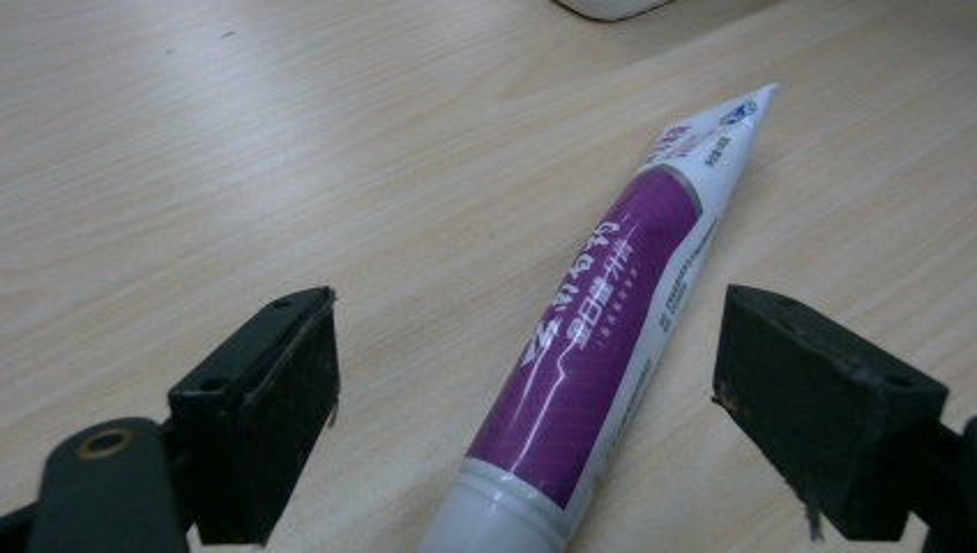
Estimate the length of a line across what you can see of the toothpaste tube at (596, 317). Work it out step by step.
True size ≈ 3.3 cm
Endpoints: (554, 296), (662, 352)
Apparent size = √((662 − 554)² + (352 − 296)²) = 122 px
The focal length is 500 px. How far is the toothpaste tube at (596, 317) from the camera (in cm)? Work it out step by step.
Depth = focal length × true size ÷ apparent size = 500 × 3.3 ÷ 122 = 13.5 cm
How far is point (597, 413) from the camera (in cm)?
11.6
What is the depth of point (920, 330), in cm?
15.3
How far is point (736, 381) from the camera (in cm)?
9.0
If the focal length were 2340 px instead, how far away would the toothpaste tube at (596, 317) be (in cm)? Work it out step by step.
Depth = focal length × true size ÷ apparent size = 2340 × 3.3 ÷ 122 = 63.3 cm
